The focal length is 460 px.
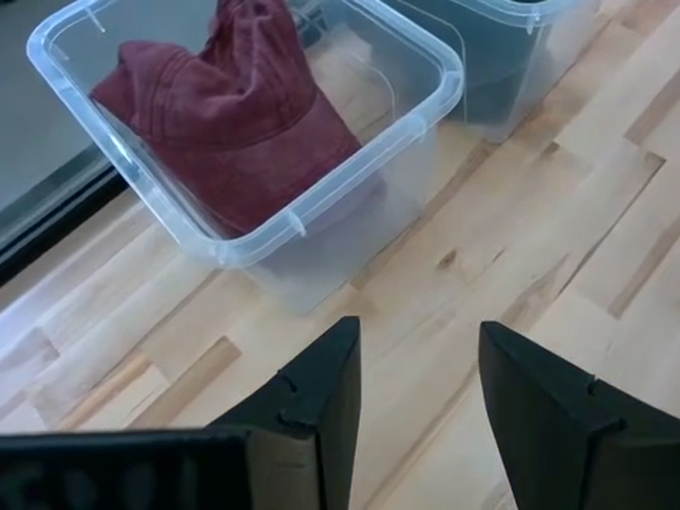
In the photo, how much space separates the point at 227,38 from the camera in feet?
1.22

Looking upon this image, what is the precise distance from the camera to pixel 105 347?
15.33 inches

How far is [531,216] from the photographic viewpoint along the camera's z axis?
37.4cm

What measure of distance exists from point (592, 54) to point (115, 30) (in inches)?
16.95

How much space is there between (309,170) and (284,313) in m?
0.12

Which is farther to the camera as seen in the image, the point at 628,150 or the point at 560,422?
the point at 628,150

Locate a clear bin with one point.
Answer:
(337,227)

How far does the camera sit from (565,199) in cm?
37.5

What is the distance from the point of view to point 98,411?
1.201 feet

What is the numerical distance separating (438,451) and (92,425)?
0.26m

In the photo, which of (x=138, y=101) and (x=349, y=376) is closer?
(x=349, y=376)

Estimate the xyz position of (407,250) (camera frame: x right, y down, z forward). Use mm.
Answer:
(57, -4, 381)

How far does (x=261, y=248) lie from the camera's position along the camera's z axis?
0.24 metres

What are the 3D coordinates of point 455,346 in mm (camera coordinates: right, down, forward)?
(88, 69, 340)

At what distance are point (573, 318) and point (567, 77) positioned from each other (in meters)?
0.25

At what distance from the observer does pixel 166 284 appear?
1.332ft

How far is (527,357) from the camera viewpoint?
0.08 metres

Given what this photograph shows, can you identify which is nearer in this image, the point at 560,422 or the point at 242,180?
the point at 560,422
